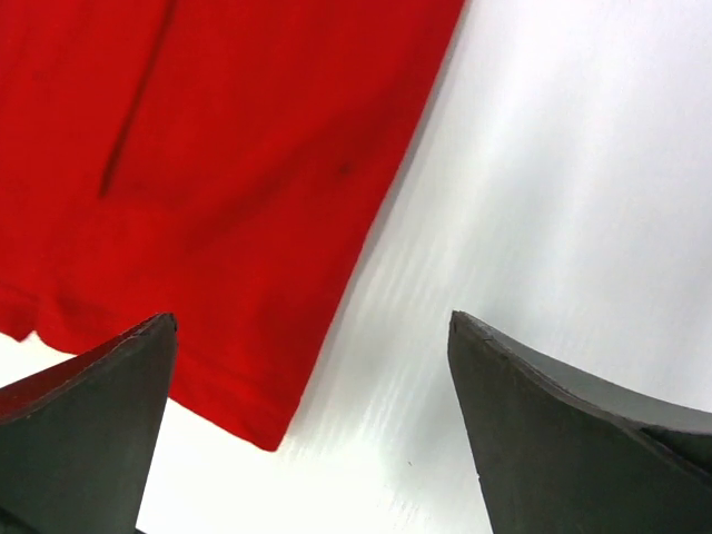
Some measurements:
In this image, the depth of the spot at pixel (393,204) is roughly 19.3cm.
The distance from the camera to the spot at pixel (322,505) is 19.7cm.
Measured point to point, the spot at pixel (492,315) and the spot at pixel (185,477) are 14.7cm apart.
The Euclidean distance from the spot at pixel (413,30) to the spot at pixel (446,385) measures 14.0cm.
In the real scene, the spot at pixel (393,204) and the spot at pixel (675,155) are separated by 10.3cm, point to point.
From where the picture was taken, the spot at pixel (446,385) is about 19.2cm away.
